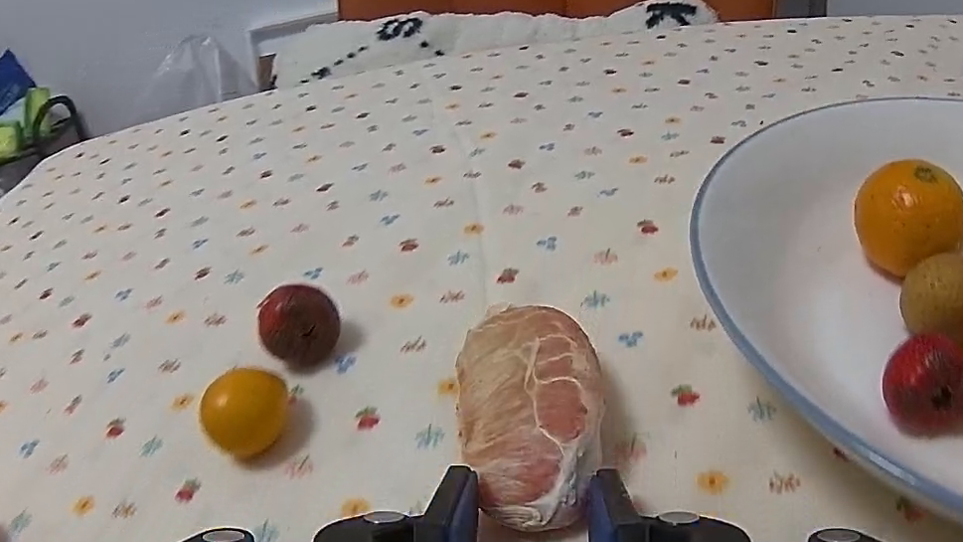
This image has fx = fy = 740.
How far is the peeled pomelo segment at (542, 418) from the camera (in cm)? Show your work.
Actual size ≈ 3.1 cm
Opposite edges: (458, 420), (601, 417)
Apparent size = √((601 − 458)² + (420 − 417)²) = 143 px
Distance = focal length × actual size / apparent size = 740 × 3.1 / 143 = 16.0 cm
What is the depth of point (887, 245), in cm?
21.2
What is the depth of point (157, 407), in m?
0.221
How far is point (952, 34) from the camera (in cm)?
44.4
